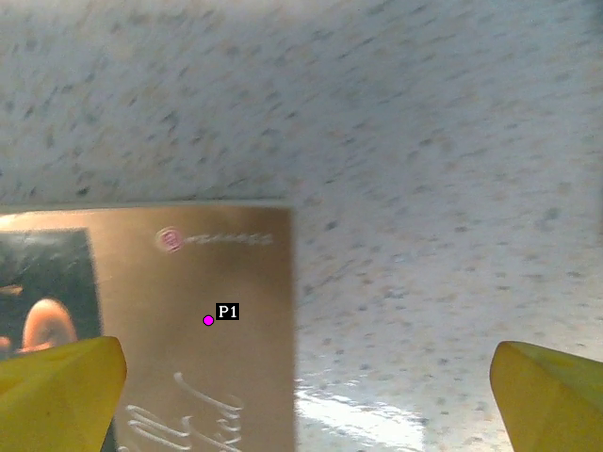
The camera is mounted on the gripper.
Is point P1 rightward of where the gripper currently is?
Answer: no
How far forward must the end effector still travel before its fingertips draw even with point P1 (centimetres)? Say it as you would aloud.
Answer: three centimetres
